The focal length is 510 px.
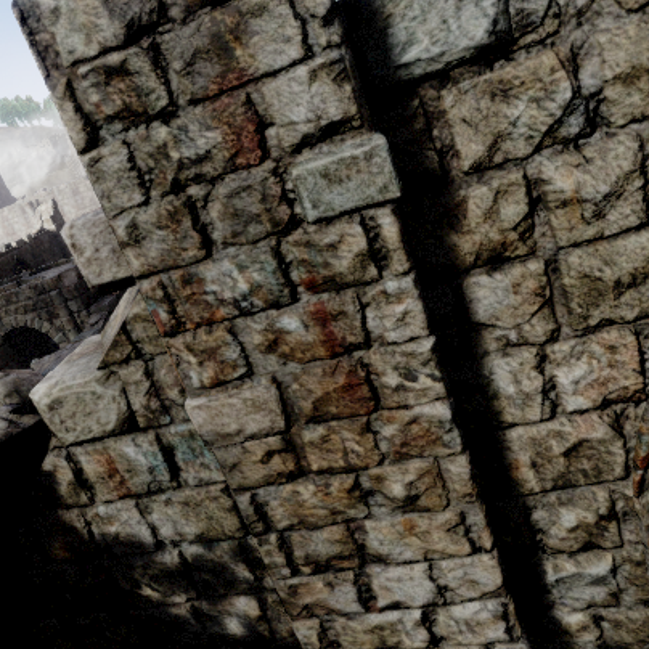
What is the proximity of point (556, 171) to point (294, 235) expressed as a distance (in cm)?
126

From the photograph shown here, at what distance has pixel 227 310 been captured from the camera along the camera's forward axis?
2.48 m

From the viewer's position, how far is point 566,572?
138 inches

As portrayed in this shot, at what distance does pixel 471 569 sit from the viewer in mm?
3079

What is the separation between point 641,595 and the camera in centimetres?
354

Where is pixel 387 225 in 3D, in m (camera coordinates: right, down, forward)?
(0.26, -0.44, 2.27)

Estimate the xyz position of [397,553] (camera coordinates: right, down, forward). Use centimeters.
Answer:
(37, 124, 307)

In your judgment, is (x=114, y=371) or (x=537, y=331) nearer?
(x=537, y=331)

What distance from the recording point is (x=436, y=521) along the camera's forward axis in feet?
9.69

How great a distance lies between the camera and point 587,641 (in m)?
3.74

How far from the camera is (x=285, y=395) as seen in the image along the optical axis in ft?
8.77

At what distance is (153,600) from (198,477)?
1.22 m

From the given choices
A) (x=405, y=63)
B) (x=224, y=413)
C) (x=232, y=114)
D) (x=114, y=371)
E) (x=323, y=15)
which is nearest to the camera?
(x=323, y=15)

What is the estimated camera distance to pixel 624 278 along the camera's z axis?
2.69 m

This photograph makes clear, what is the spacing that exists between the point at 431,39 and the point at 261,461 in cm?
225

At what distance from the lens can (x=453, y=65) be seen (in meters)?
2.28

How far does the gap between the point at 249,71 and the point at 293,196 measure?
0.55 m

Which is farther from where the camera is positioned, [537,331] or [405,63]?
[537,331]

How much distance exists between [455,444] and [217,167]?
1778 millimetres

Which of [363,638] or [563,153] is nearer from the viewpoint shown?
[563,153]

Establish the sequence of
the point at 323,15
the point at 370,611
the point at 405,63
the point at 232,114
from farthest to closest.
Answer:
the point at 370,611 → the point at 405,63 → the point at 232,114 → the point at 323,15

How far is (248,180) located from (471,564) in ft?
7.80

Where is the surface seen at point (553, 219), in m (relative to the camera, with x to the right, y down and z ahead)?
(1.07, -0.52, 2.58)
